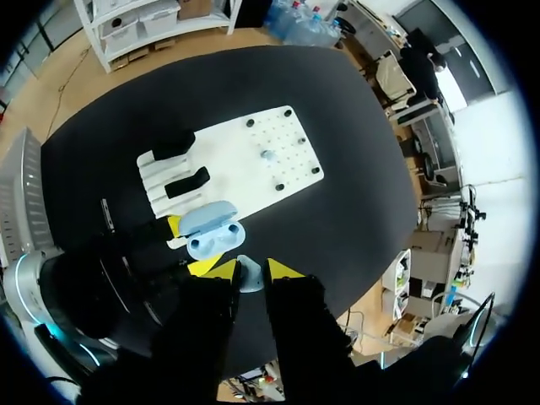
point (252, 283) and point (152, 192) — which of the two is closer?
point (252, 283)

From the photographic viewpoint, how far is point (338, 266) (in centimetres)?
32.8

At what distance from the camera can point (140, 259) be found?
226 millimetres

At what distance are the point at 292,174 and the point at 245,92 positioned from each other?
17.9 cm

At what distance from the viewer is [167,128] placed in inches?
9.99

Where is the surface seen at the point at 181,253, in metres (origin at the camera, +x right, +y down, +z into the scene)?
(-0.119, 0.088, 0.248)

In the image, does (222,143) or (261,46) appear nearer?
(222,143)

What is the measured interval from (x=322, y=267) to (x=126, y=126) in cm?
45.1

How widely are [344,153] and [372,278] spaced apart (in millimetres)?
321

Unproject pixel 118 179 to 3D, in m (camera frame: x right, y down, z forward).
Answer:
(-0.229, -0.029, 0.224)

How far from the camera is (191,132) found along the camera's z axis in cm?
22.4

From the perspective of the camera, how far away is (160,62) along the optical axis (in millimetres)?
935

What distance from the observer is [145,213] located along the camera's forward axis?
0.773 ft

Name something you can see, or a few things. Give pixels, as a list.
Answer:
- light blue earbud [247,276]

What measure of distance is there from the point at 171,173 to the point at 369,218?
0.418m

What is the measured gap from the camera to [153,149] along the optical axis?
0.219m

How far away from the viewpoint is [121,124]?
227 millimetres
